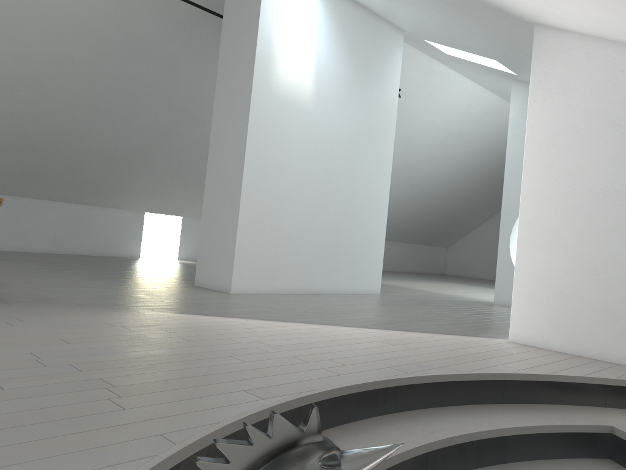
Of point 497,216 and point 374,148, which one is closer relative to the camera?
point 374,148

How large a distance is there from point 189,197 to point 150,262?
1.75 metres

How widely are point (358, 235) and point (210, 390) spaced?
17.3 feet

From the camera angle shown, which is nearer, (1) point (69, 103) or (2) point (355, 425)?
(2) point (355, 425)

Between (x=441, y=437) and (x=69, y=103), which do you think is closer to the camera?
(x=441, y=437)

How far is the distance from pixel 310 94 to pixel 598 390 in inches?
179

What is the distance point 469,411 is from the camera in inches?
113

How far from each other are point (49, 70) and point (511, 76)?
644 cm

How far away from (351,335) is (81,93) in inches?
228

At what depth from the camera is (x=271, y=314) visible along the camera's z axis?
453 cm

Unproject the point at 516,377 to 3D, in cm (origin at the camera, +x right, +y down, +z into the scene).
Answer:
(117, 92, 312)

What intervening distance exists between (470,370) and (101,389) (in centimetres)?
199

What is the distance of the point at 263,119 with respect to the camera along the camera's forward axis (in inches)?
239

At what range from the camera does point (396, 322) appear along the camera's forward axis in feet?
15.9

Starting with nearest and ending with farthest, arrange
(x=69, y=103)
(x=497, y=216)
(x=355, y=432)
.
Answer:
(x=355, y=432), (x=69, y=103), (x=497, y=216)

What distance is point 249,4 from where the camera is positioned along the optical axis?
6144mm

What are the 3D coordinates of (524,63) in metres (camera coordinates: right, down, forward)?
(2.55, -1.86, 6.52)

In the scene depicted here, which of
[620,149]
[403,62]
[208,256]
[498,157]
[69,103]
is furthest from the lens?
[498,157]

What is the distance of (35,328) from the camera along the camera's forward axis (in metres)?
3.04

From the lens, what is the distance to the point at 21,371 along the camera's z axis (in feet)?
7.20

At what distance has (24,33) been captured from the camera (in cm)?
660

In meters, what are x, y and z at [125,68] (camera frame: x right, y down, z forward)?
(-2.62, -2.09, 7.56)

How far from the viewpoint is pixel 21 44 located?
670 centimetres
